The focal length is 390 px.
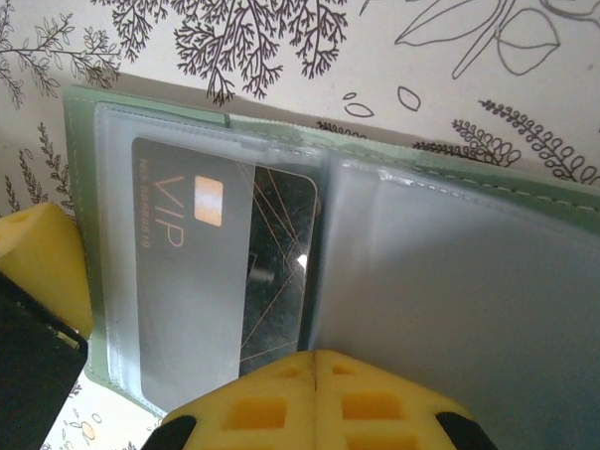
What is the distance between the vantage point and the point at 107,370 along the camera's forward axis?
0.147m

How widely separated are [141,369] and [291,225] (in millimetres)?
86

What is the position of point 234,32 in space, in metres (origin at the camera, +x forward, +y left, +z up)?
(0.088, 0.015, 0.044)

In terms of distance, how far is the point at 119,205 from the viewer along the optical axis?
0.118 meters

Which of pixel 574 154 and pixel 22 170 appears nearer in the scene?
pixel 574 154

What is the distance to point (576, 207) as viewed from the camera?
6.2 cm

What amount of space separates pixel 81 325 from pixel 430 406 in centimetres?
9.2

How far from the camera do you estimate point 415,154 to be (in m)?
0.074

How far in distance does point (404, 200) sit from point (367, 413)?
41 mm

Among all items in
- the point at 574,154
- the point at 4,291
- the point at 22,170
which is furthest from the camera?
the point at 22,170

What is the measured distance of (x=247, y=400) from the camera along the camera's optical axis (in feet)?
0.233

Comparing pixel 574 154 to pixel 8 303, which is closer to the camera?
pixel 574 154

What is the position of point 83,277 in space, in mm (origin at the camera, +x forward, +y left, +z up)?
(115, 63, -15)

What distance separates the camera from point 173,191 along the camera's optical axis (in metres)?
0.105

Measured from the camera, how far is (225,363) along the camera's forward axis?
4.39 inches

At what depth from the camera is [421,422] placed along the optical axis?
2.38 inches

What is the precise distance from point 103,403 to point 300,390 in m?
0.129

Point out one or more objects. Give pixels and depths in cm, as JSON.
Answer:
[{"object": "card holder", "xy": [88, 122], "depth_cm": 11.7}]
